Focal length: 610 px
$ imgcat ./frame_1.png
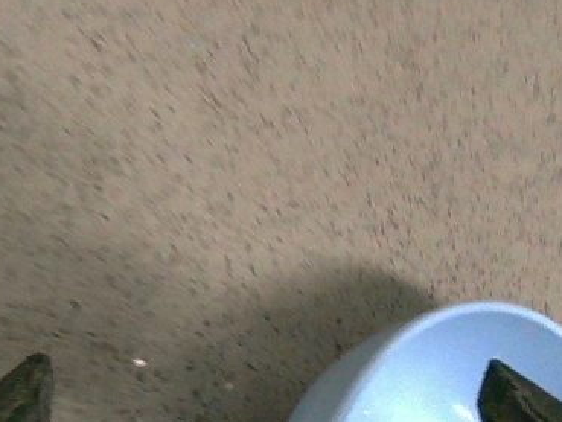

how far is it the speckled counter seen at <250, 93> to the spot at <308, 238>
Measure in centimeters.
approx. 5.9 cm
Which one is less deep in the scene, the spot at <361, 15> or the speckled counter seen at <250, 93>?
the speckled counter seen at <250, 93>
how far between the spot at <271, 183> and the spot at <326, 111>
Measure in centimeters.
approx. 4.5 cm
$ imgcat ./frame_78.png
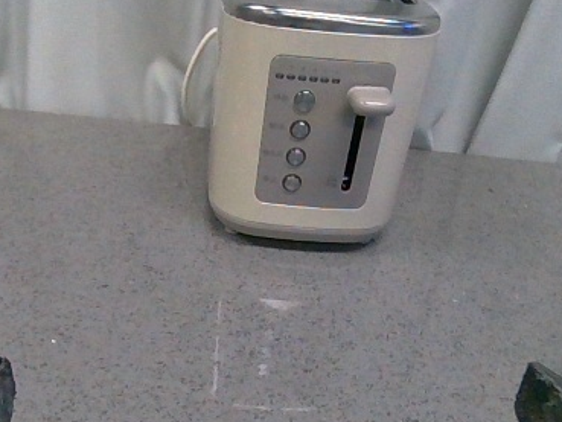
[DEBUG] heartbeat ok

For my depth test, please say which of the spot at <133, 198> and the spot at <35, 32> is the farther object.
the spot at <35, 32>
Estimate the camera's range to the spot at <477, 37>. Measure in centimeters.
approx. 68.2 cm
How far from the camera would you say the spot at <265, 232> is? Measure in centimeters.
approx. 48.7 cm
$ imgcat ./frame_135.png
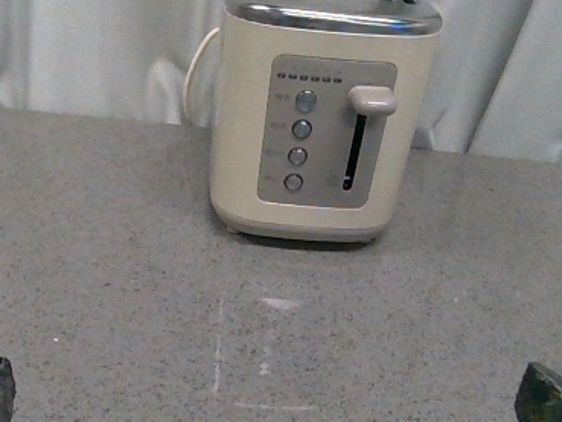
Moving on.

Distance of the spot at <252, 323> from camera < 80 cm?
yes
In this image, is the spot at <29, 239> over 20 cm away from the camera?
yes
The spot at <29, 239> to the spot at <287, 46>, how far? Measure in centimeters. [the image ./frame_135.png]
approx. 25.0 cm
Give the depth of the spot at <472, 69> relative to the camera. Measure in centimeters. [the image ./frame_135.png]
approx. 70.1 cm
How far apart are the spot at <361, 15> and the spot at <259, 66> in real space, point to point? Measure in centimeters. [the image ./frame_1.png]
approx. 6.7 cm
